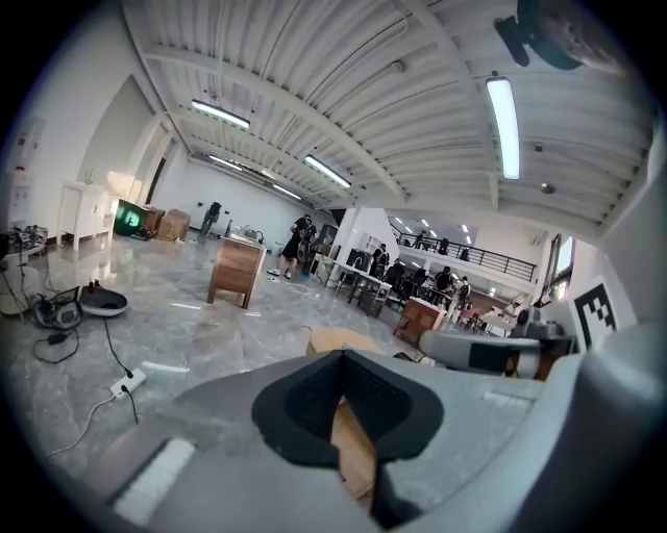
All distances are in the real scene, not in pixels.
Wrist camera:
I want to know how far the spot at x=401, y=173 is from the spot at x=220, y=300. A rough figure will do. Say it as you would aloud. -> eleven feet
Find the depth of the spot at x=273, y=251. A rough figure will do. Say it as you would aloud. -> sixteen feet
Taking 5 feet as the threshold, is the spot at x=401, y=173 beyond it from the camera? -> yes
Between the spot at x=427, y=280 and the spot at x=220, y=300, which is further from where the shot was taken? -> the spot at x=427, y=280
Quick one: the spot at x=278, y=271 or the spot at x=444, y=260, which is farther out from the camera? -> the spot at x=444, y=260
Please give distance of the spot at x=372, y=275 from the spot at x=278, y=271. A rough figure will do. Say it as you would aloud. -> eight feet
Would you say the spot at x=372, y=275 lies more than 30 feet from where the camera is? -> no
